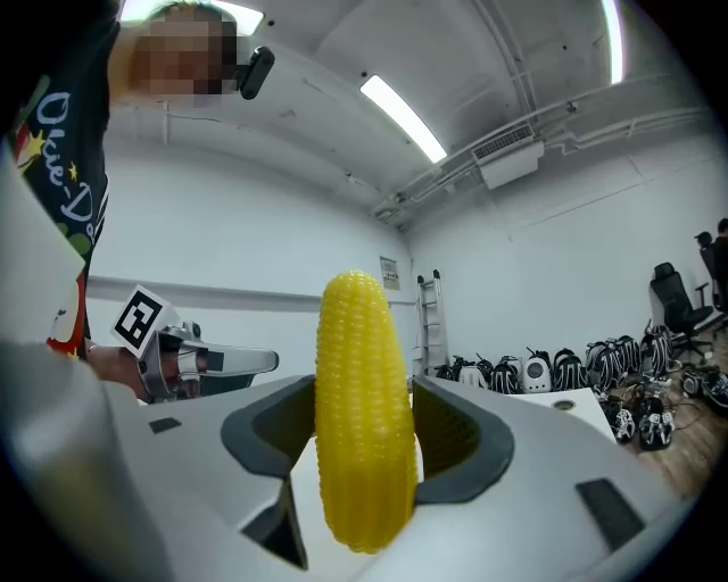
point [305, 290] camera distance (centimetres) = 176.8
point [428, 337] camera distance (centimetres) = 287.6
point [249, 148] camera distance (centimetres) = 144.0
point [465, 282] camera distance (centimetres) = 253.6
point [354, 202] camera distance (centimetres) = 267.8
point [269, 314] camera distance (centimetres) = 153.0
